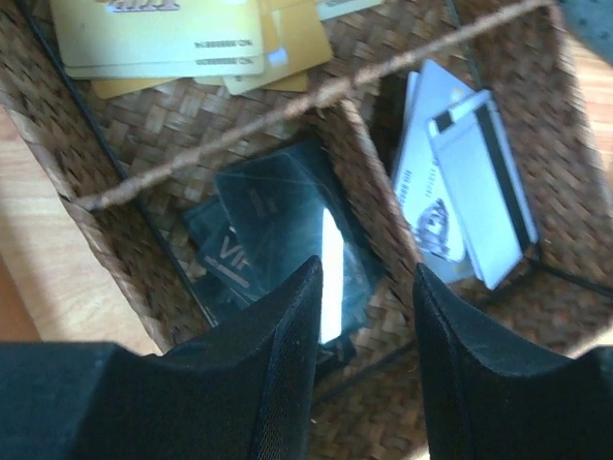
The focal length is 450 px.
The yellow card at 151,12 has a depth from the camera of 20 centimetres.
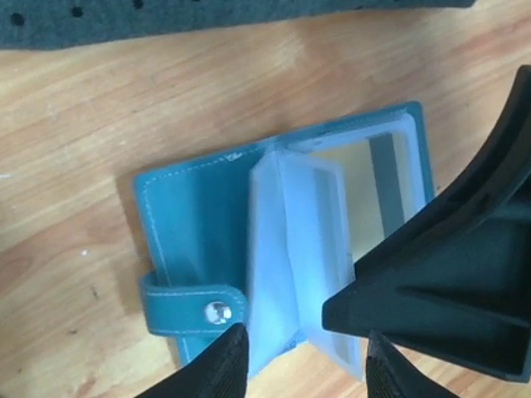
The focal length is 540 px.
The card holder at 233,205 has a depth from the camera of 24 centimetres.
